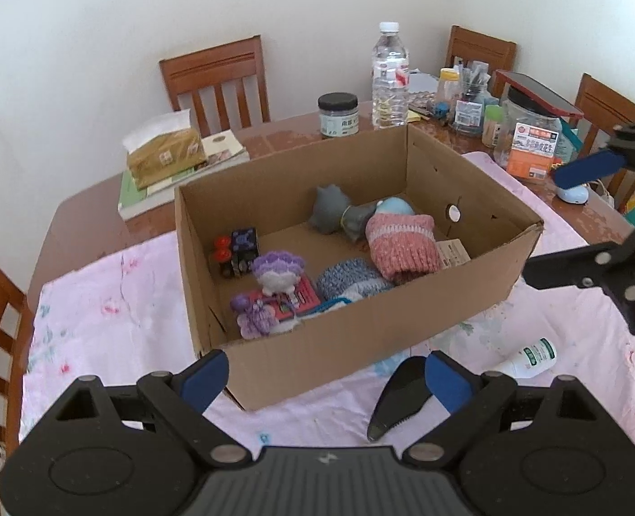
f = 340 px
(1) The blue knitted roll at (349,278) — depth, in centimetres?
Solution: About 30.3 centimetres
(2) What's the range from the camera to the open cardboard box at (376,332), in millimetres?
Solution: About 234 millimetres
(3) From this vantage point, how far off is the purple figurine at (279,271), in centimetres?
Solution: About 31.1 centimetres
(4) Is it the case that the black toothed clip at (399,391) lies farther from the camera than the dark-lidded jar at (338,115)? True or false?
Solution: False
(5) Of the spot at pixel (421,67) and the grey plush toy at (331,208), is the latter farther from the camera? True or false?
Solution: False
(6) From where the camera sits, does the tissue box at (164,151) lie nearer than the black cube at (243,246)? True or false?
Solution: False
